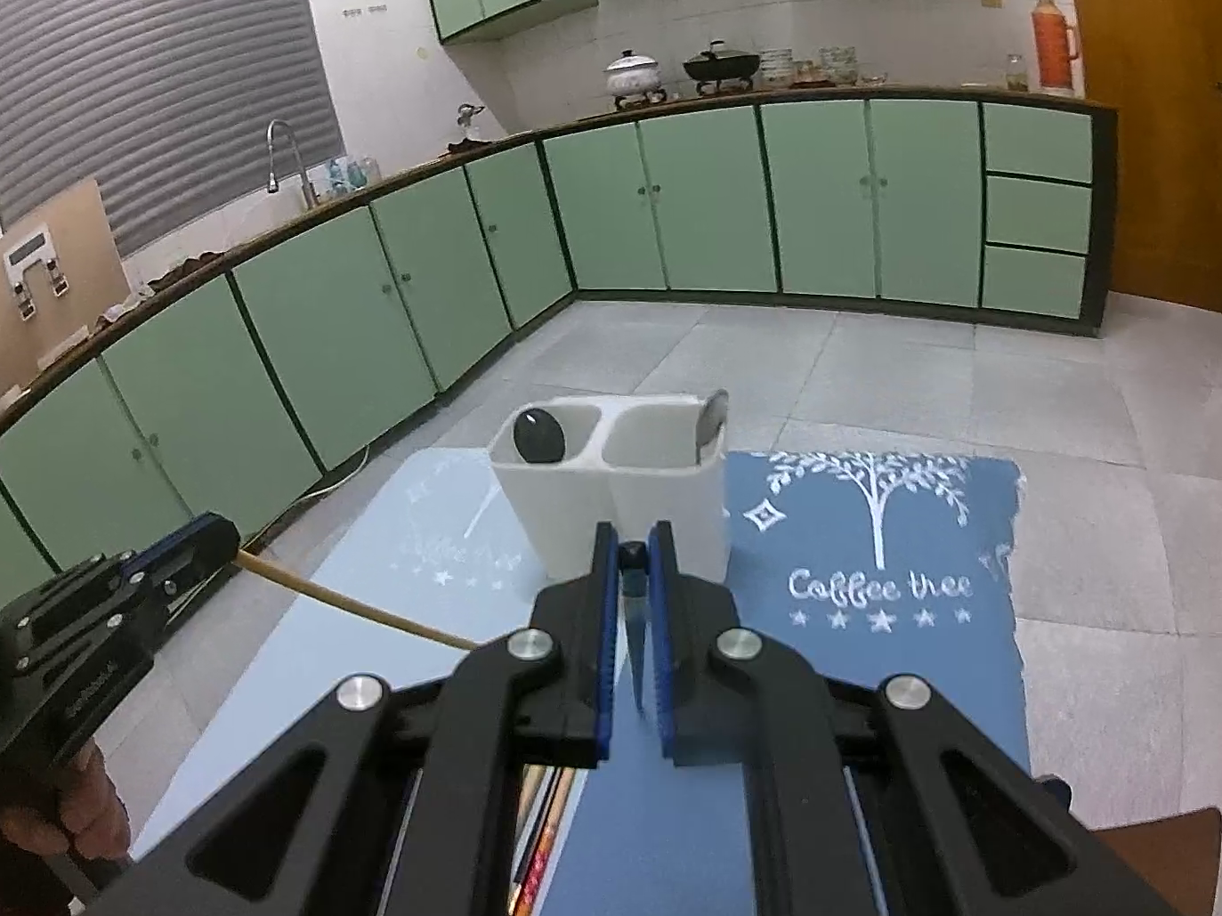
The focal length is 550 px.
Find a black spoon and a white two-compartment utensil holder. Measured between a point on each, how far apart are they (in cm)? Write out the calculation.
Black spoon: at (538, 434), depth: about 38.2 cm
White two-compartment utensil holder: at (577, 499), depth: about 33.7 cm
Difference across the image: about 5.0 cm
Depth difference = 38.2 - 33.7 = 4.5 cm
Total distance = sqrt(difference across the image^2 + depth difference^2) = sqrt(5.0^2 + 4.5^2) = 6.7 cm
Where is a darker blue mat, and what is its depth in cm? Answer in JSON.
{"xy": [880, 536], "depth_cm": 37.1}
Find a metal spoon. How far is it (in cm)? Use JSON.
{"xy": [712, 423], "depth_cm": 34.6}
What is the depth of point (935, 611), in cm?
30.4
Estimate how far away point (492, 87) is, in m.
2.411
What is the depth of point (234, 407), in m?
1.199
